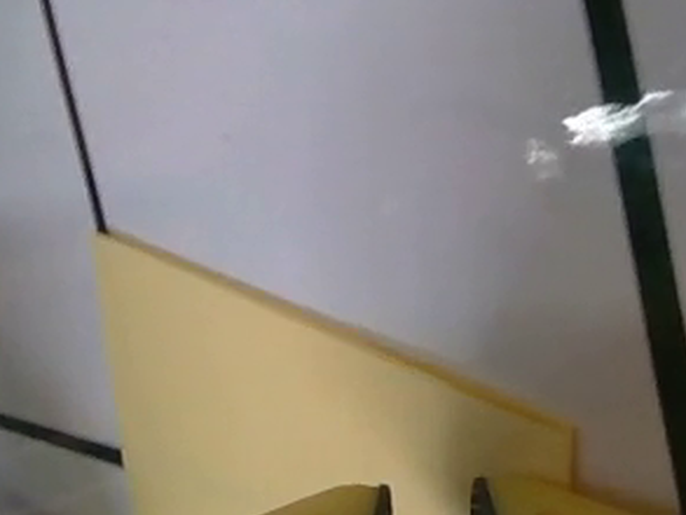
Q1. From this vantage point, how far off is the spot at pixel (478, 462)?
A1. Its depth is about 3.9 in.

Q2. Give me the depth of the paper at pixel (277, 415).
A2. Looks like 5.0 in.

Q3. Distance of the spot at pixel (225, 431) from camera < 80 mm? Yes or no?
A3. No.

